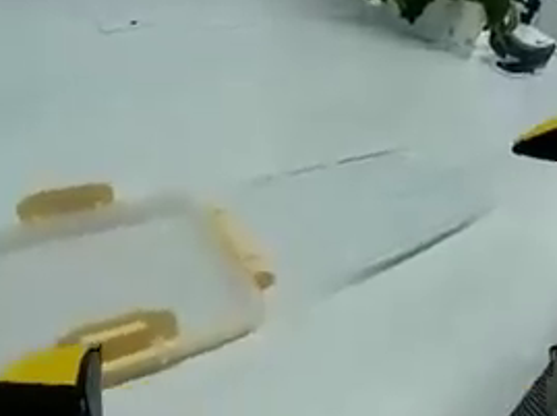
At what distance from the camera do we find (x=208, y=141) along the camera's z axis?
360mm

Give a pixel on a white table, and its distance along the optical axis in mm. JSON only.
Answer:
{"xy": [317, 106], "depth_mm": 458}

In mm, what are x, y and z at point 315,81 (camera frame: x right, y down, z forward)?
(43, -152, 512)

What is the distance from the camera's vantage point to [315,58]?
57.3 cm

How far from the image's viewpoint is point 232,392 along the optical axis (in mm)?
200

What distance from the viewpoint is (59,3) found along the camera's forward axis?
56.2 centimetres

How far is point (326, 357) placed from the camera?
22.7cm

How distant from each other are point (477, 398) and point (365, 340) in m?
0.07

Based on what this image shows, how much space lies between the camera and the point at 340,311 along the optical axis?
0.25m

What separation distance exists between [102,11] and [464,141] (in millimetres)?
531

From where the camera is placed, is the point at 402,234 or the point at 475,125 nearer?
the point at 402,234

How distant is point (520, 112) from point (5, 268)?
0.70 m

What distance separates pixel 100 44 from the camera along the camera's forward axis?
46.8 centimetres

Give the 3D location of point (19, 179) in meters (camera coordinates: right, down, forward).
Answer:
(-0.185, -0.014, 0.272)

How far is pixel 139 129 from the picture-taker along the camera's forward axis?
35.3 centimetres

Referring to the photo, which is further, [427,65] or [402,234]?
[427,65]

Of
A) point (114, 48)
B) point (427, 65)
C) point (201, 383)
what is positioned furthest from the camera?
point (427, 65)

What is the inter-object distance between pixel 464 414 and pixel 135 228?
0.727 ft

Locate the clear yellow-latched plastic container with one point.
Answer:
[92,284]
